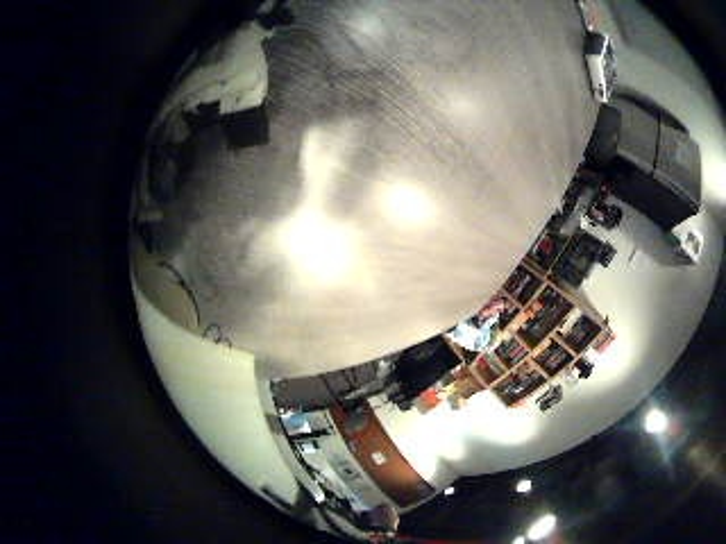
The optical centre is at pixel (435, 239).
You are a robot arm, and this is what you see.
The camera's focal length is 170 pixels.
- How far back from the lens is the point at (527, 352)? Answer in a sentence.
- It's 1.54 m away.
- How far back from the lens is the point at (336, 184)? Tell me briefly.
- About 0.09 m.
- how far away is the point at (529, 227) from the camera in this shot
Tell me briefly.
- Looks like 0.34 m.
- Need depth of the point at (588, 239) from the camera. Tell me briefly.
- Close to 1.35 m.
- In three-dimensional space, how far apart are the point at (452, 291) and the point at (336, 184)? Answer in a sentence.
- The distance is about 0.23 m.
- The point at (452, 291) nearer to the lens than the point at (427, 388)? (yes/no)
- Yes.
